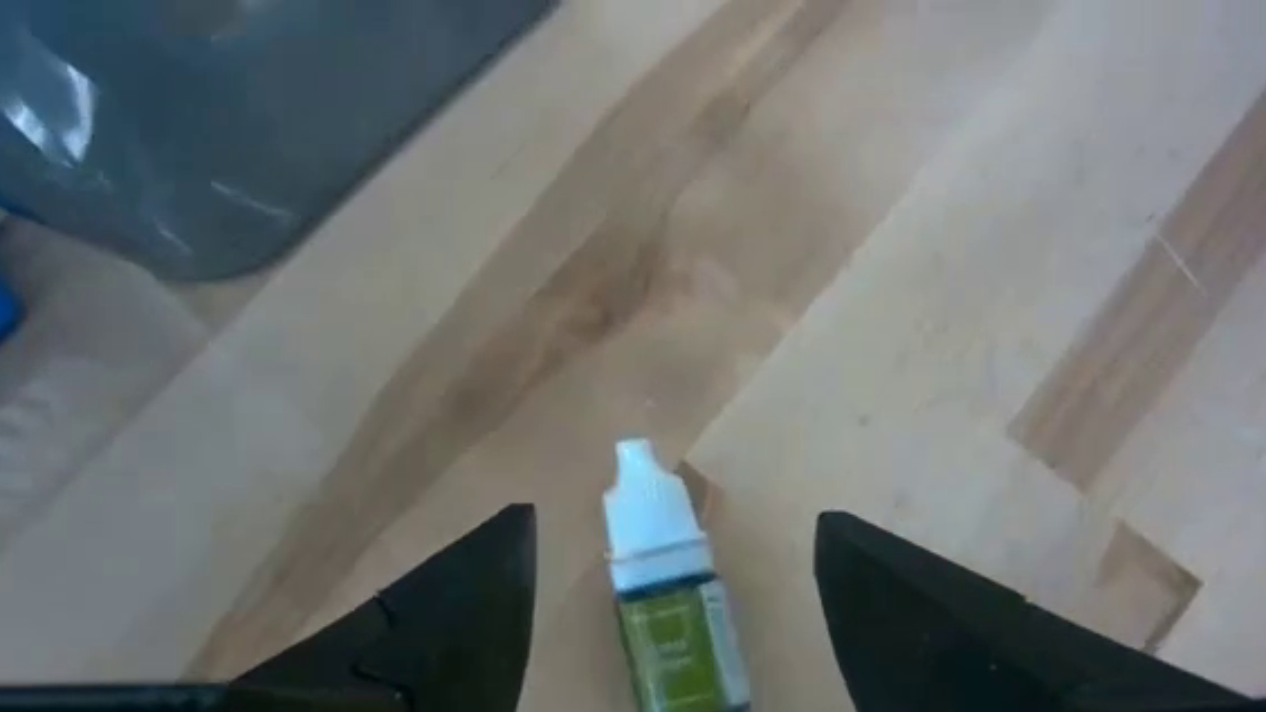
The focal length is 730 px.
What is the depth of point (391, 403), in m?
0.14
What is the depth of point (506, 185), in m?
0.15
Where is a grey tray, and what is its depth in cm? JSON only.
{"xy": [225, 135], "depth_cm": 15.3}
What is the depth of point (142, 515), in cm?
14.0
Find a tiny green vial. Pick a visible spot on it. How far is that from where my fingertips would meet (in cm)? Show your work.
Where the fingertips would meet: at (680, 538), depth ≈ 11.0 cm
Tiny green vial: at (670, 625), depth ≈ 11.7 cm
Ahead = object depth − fingertip depth = 11.7 − 11.0 = 0.7 cm
Right of the fingertips ≈ -0.1 cm
Down from the fingertips ≈ 1.5 cm
Distance = √(ahead² + right² + down²) = √(0.7² + (-0.1)² + 1.5²) = 1.7 cm
